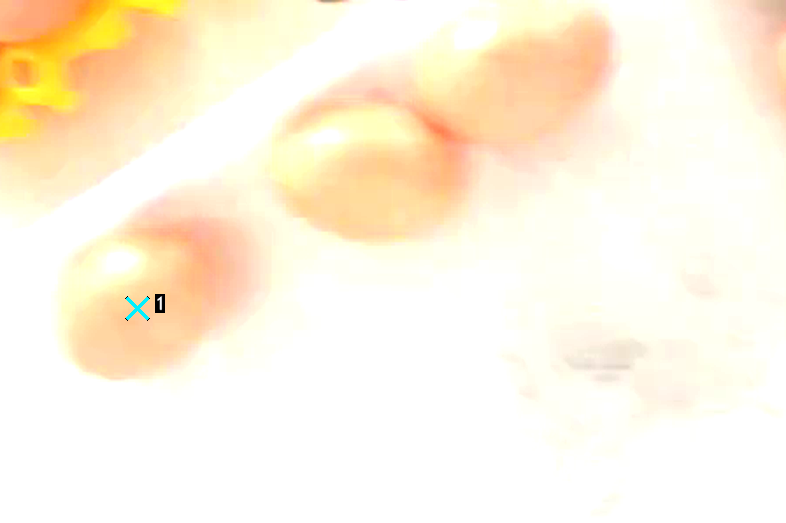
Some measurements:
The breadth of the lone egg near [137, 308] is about 50 mm.
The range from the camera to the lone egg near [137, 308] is 266 mm.
